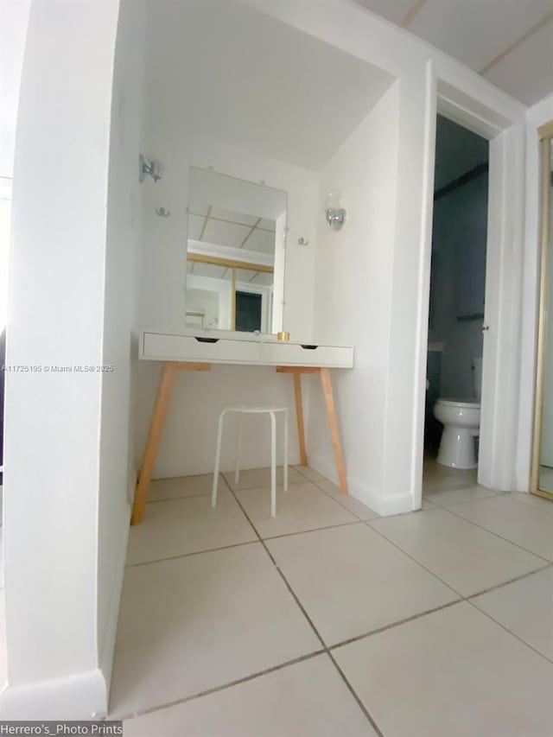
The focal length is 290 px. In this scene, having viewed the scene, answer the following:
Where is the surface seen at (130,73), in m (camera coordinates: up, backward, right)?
(0.79, -0.79, -0.39)

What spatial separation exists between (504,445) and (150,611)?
1.80m

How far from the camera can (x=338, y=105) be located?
1391mm

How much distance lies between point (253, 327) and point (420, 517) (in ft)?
4.17

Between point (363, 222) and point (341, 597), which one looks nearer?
point (341, 597)

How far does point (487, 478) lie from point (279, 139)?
2211mm

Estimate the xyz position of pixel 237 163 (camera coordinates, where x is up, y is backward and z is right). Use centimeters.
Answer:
(118, -168, -23)

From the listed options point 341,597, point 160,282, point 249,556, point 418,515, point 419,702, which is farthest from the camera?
point 160,282

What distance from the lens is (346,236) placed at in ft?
5.19

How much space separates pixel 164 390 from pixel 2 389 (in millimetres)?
484

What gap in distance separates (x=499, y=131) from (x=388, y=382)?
1.61m

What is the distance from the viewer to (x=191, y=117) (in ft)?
4.82

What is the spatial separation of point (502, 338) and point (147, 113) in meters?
2.15

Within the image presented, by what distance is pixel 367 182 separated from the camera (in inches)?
56.3

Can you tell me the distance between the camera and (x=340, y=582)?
84cm

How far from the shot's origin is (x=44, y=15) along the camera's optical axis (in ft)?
1.56

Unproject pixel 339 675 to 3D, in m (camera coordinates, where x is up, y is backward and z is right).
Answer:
(-0.61, -0.58, 0.13)

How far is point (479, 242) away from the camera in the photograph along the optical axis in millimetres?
2463

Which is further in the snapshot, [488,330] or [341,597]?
[488,330]

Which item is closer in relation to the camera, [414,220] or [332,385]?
[414,220]

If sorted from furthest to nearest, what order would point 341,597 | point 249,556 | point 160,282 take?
point 160,282
point 249,556
point 341,597

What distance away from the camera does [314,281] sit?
1.88 meters

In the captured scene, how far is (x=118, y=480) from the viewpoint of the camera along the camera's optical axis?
31.8 inches
